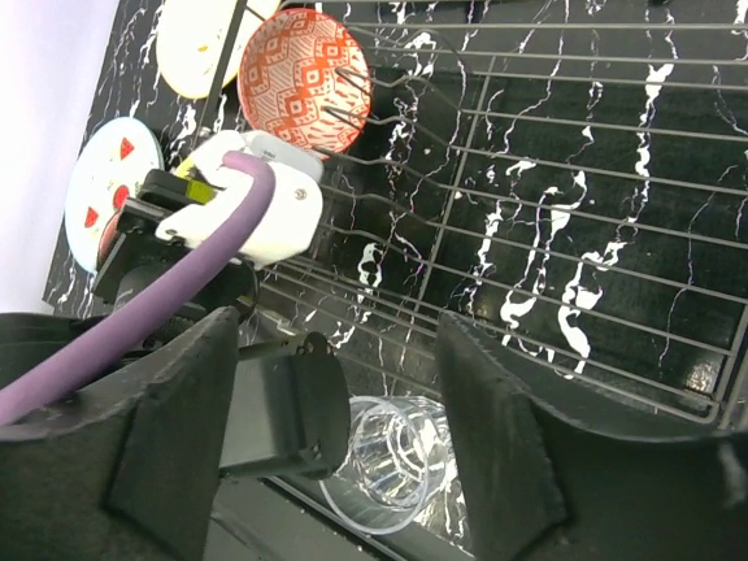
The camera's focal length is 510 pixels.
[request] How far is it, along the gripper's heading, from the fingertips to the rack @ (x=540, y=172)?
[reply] 20.6 cm.
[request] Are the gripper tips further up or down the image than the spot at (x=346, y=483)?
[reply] Up.
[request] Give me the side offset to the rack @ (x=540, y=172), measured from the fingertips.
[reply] Right: 15.3 cm.
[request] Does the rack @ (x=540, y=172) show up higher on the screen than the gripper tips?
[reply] Yes.
